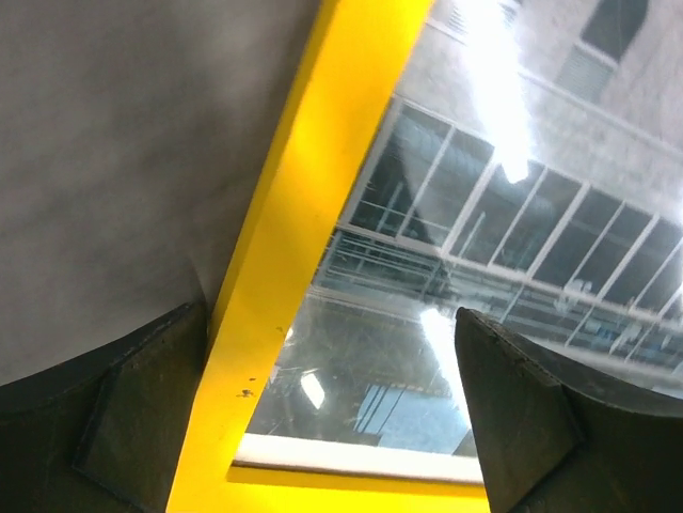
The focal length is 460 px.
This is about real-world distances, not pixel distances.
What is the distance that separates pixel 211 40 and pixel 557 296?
0.485 feet

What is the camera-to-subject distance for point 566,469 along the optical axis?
0.076 metres

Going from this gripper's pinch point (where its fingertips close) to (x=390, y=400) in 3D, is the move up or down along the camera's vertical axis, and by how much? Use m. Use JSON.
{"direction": "down", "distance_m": 0.038}

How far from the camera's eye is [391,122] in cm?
13.1

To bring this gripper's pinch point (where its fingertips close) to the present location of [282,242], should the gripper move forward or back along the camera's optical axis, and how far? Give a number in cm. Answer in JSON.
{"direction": "back", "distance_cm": 2.1}

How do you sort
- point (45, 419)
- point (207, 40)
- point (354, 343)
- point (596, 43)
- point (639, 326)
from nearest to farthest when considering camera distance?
point (45, 419) < point (207, 40) < point (596, 43) < point (354, 343) < point (639, 326)

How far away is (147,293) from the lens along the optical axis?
0.462 feet

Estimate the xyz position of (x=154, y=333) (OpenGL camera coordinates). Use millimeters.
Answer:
(-46, -19, -113)

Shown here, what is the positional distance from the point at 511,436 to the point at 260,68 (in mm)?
106

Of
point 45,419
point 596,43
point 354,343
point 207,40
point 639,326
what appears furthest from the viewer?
point 639,326

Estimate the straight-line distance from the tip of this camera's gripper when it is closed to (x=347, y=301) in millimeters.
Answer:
10

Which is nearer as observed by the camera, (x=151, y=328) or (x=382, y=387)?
(x=151, y=328)

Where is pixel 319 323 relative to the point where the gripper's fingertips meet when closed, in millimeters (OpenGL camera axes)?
(-4, -4, -9)

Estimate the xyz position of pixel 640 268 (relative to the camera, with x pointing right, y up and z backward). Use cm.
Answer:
(11.6, -0.5, -17.8)

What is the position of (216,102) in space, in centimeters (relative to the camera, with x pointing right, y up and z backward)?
(-3.3, 4.0, -11.9)

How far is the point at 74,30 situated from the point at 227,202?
0.178 feet

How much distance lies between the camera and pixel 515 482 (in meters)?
0.098

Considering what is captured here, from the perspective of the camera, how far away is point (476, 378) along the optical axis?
12.4cm

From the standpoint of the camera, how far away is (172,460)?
0.385 feet

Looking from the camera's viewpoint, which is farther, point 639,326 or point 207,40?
point 639,326

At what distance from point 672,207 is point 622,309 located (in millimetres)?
44

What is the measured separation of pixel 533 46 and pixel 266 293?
104 millimetres

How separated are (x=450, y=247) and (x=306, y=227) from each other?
5.4 centimetres

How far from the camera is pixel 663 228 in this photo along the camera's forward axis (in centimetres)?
17.1

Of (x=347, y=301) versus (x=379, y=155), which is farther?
(x=347, y=301)

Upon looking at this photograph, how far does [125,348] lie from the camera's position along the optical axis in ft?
0.334

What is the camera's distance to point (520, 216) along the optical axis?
0.156 m
